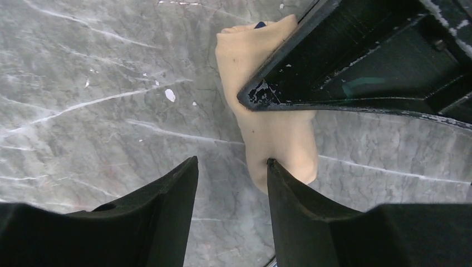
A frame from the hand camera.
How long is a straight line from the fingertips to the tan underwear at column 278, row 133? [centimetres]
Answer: 3.6
